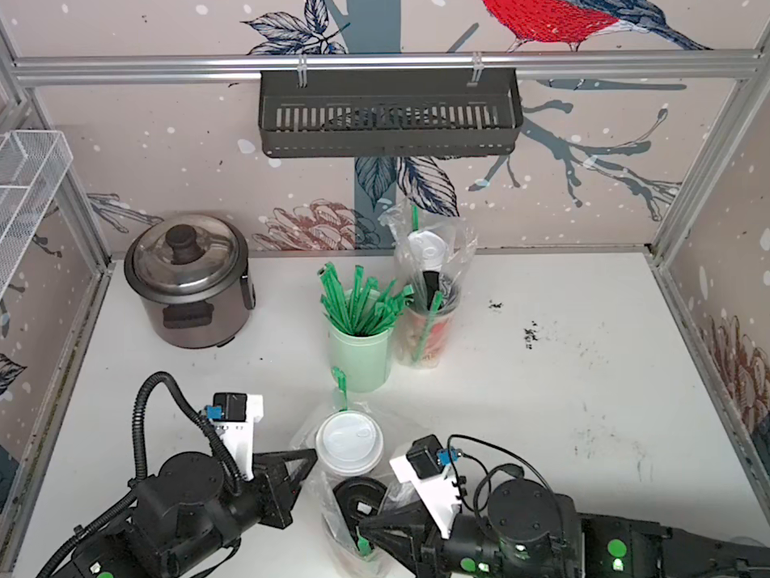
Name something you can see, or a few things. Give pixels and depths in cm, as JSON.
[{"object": "clear plastic carrier bag", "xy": [433, 249], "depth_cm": 99.2}, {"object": "white lid cup", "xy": [430, 247], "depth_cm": 99.6}, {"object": "green straw holder cup", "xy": [368, 356], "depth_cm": 96.4}, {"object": "silver rice cooker", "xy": [193, 282], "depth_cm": 93.9}, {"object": "green straws bundle", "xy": [364, 308], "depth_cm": 98.0}, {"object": "white wire mesh shelf", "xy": [17, 170], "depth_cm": 93.1}]
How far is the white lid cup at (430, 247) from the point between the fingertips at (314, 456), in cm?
44.0
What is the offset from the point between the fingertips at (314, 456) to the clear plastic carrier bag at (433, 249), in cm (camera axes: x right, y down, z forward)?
18.4, -27.5, 28.6
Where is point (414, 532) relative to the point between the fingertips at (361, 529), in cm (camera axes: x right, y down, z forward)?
5.1, -1.8, -5.5
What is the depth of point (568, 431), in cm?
96.7
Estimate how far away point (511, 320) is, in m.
1.12
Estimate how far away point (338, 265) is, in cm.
94.5
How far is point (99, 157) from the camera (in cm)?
109.1
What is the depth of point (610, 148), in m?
1.10
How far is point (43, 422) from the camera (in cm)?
104.8
